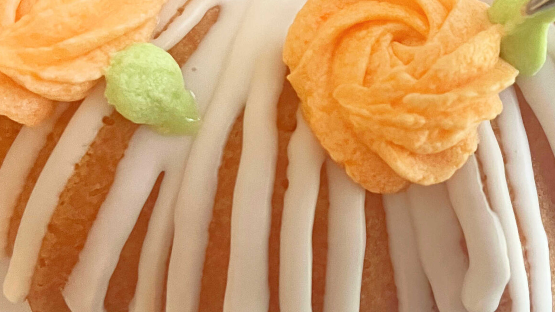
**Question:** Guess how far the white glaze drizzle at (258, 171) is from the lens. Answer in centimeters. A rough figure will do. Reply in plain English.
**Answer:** The estimated depth of the white glaze drizzle at (258, 171) from the camera is 27cm.

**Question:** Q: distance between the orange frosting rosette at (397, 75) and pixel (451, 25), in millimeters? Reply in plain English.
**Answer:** The 3D distance between the orange frosting rosette at (397, 75) and pixel (451, 25) comes to 16mm.

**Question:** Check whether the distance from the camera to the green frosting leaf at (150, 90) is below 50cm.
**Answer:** Yes

